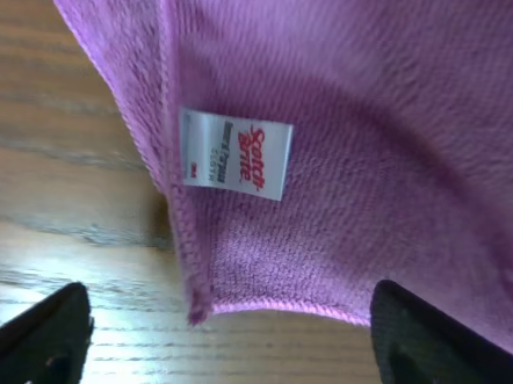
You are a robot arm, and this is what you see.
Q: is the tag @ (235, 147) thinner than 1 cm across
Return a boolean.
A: false
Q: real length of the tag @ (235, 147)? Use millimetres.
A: around 31 mm
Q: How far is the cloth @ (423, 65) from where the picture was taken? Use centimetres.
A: I'd say 11.3 cm.
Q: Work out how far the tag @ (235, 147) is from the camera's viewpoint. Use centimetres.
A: The camera is 11.1 cm from the tag @ (235, 147).
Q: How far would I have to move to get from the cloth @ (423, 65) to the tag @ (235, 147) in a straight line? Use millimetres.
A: 62 mm
